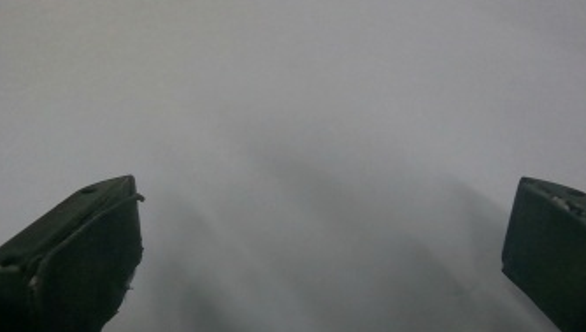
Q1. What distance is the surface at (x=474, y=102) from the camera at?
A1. about 14.5 cm

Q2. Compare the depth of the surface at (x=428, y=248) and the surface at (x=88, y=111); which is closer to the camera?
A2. the surface at (x=428, y=248)

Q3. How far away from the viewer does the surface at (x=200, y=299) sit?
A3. about 10.9 cm

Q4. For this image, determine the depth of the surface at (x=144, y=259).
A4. about 11.5 cm

